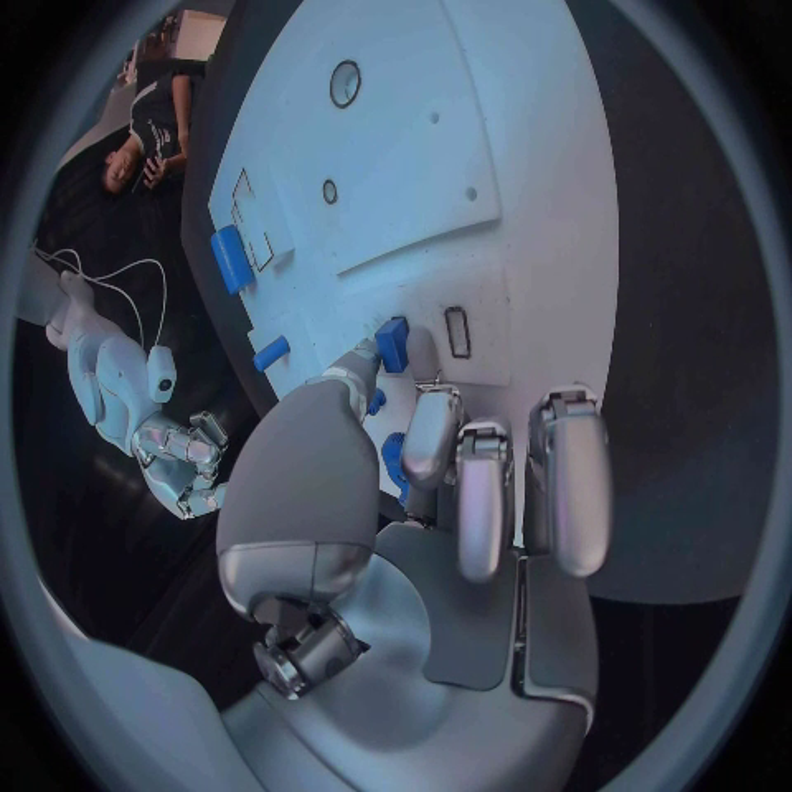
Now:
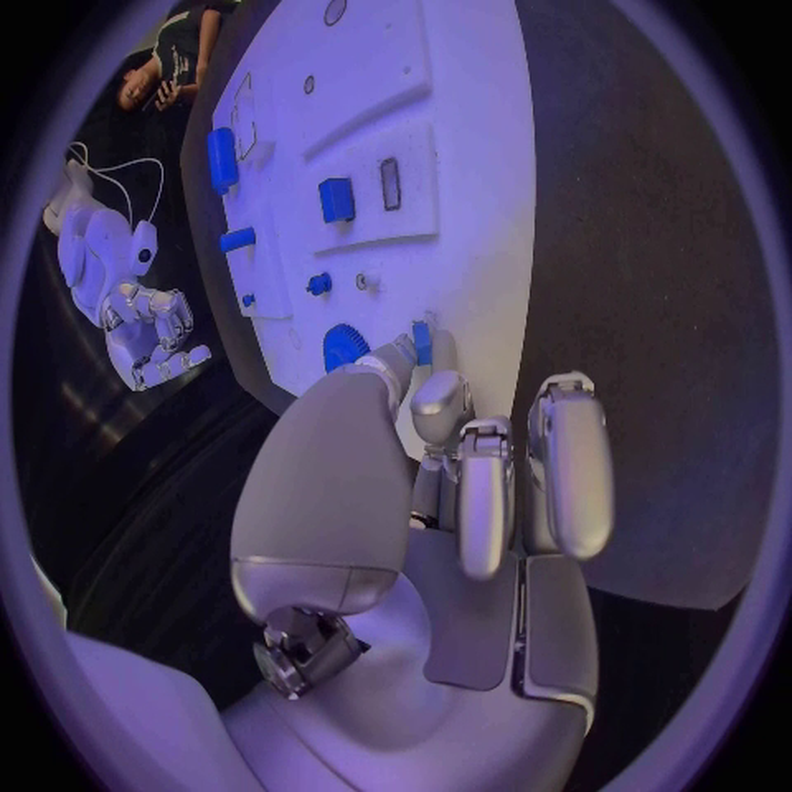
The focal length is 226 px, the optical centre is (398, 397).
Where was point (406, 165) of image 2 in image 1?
[477, 319]
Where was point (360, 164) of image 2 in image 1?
[417, 303]
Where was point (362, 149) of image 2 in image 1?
[417, 287]
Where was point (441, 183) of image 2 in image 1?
[514, 333]
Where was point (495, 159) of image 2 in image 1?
[574, 312]
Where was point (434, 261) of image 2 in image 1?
[504, 401]
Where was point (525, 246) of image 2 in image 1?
[594, 394]
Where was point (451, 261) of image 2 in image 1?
[522, 403]
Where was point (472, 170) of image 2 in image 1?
[549, 323]
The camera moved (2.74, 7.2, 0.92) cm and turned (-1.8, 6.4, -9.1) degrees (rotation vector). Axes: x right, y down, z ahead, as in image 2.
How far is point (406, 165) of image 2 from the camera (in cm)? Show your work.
Match in image 1: (477, 319)
Lens distortion: too large to triangulate
Depth by eye: about 9.9 cm
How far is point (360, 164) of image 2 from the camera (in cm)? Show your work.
Match in image 1: (417, 303)
Lens distortion: too large to triangulate
Depth by eye: about 11.0 cm
